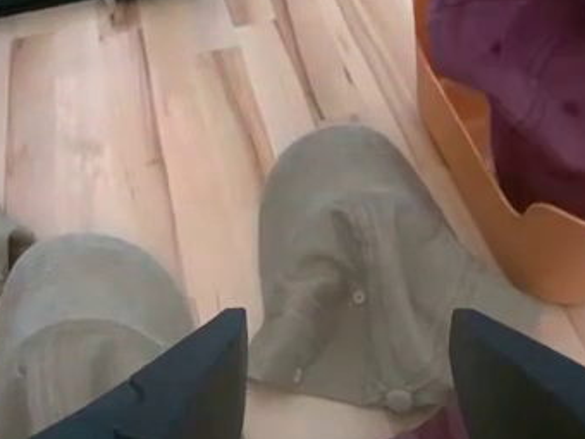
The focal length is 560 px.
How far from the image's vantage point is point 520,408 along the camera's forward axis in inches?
3.07

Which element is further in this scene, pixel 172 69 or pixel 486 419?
pixel 172 69

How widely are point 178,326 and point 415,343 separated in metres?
0.165

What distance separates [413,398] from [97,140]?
357 mm

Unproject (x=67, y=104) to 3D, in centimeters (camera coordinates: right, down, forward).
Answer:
(-21.6, -11.1, 54.5)

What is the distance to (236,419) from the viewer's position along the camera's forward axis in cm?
9.4

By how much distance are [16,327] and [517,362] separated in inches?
14.09

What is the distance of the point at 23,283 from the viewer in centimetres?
38.6

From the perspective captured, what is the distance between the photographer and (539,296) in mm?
389

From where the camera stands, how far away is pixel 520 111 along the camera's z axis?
347mm

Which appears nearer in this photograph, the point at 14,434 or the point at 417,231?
the point at 14,434

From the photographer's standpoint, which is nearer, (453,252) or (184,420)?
(184,420)

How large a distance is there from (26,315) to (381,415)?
240 millimetres

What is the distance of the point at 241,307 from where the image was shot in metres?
0.411

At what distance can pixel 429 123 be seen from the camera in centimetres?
48.5

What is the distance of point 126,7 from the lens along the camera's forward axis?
0.628 metres

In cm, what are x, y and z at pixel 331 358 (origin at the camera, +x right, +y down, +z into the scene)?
(2.6, 9.4, 37.2)
